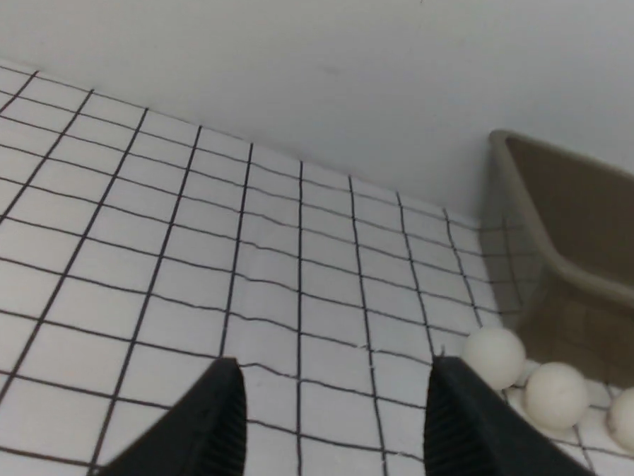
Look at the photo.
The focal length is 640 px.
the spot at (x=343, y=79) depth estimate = 56.4 centimetres
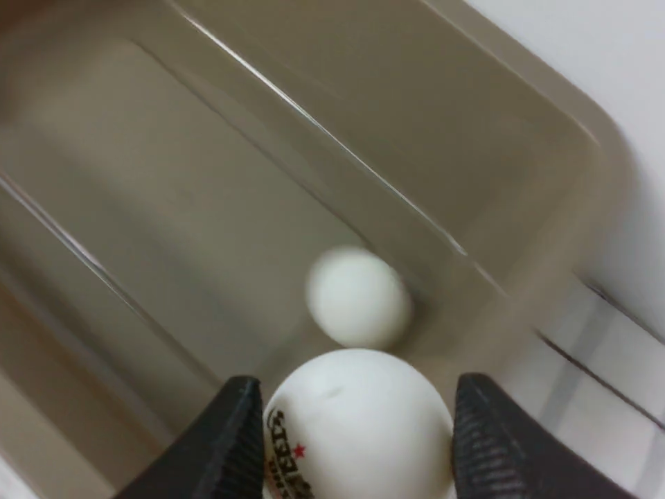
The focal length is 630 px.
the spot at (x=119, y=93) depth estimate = 31.7 centimetres
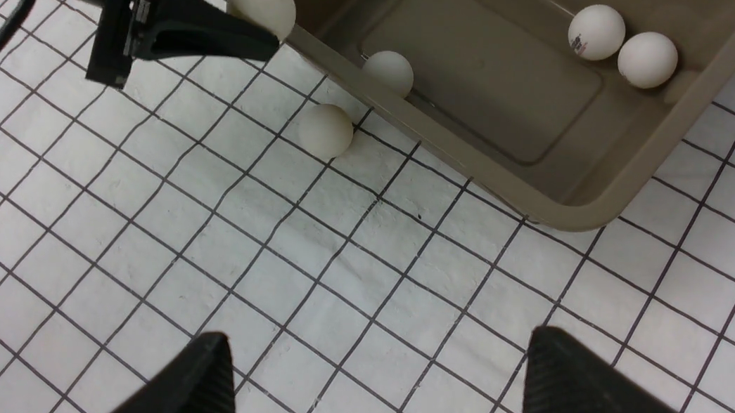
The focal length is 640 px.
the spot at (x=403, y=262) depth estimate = 44.6 centimetres
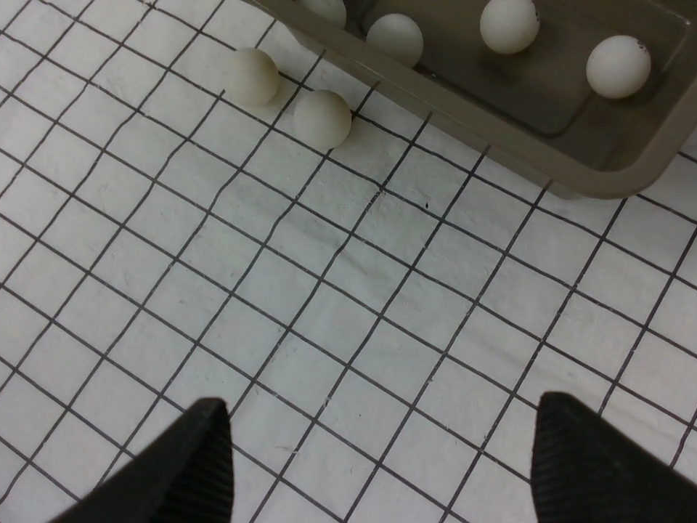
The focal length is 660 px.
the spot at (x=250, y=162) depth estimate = 47.1 centimetres
